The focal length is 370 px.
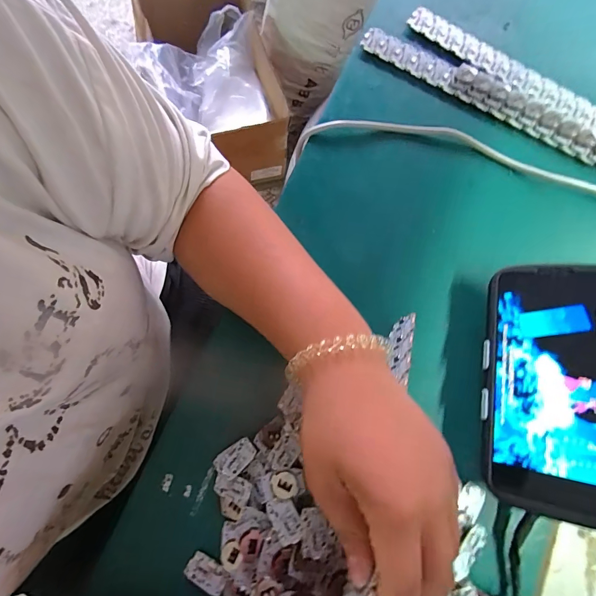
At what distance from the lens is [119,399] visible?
287 mm

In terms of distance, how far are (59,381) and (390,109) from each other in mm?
367

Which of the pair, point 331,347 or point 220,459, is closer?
point 331,347

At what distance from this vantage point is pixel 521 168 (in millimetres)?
362

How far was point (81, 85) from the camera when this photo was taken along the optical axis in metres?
0.164

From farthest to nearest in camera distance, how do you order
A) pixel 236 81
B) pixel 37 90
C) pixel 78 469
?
pixel 236 81, pixel 78 469, pixel 37 90

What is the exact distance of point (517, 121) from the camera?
14.51 inches

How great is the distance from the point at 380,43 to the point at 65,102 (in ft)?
1.116

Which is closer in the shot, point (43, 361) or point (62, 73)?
point (62, 73)

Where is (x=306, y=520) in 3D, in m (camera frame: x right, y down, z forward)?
(0.004, 0.151, 0.253)

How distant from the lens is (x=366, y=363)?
0.216 m

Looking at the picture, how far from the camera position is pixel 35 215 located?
173mm

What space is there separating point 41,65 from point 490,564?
41.1 cm

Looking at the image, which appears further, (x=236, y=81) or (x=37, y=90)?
(x=236, y=81)

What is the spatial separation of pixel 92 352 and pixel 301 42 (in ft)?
3.202

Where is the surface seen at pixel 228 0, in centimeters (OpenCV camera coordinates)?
(-19.3, -80.6, 97.3)

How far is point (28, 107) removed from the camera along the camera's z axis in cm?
14.6

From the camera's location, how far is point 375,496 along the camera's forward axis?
0.589ft

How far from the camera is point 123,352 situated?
0.253 metres

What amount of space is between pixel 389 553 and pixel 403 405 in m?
0.072

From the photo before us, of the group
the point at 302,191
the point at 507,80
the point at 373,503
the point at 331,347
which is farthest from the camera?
the point at 507,80

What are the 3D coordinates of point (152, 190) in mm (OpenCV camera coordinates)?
(-95, -70, 232)

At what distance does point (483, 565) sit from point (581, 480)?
9.6 cm
